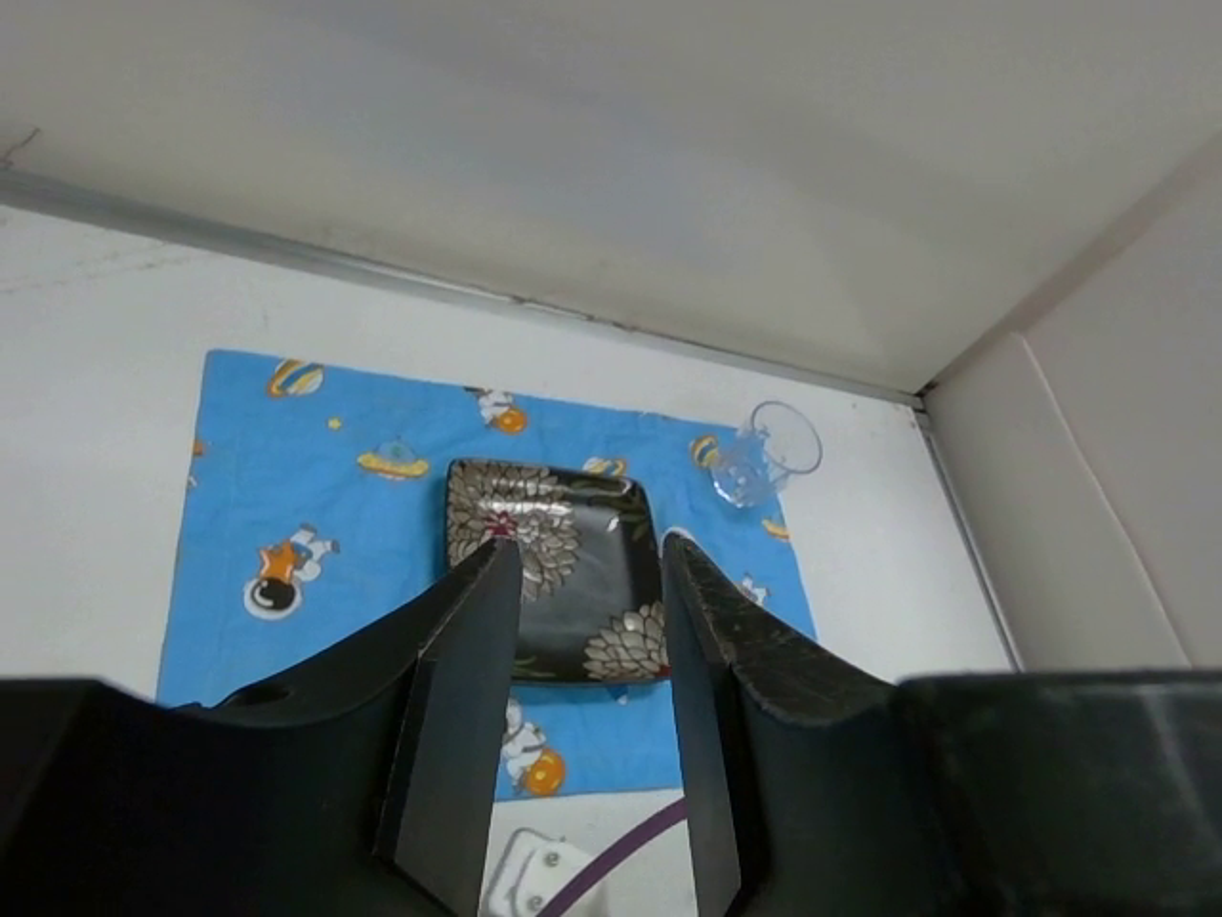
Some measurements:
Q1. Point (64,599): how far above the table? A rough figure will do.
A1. It's 0 cm up.

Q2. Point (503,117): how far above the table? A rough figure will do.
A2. Its height is 19 cm.

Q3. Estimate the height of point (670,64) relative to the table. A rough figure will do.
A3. Its height is 28 cm.

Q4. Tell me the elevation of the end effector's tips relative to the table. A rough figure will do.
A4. I'd estimate 42 cm.

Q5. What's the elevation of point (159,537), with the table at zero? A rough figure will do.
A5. Its height is 0 cm.

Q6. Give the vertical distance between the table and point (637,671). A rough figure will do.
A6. Its height is 2 cm.

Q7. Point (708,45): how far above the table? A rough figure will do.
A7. Its height is 30 cm.

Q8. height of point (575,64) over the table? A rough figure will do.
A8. Its height is 25 cm.

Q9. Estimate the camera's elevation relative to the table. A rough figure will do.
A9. The camera is at 55 cm.

